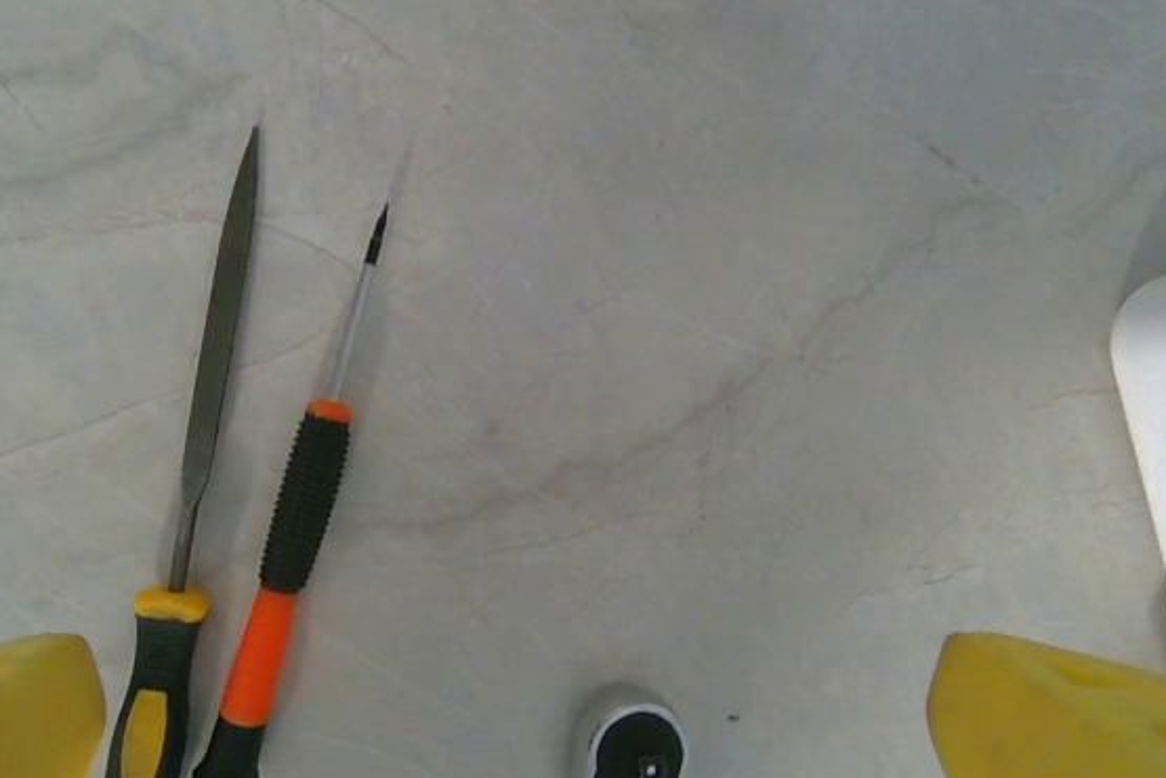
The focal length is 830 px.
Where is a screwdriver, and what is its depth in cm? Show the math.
Pixel: (230, 770)
Endpoints: (281, 491), (331, 506)
Size in pixels = √((331 − 281)² + (506 − 491)²) = 52 px
True size ≈ 1.3 cm
Distance from the camera = focal length × true size ÷ size in pixels = 830 × 1.3 ÷ 52 = 20.8 cm
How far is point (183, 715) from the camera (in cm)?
19.6
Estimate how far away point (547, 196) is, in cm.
21.3
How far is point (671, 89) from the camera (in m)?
0.216
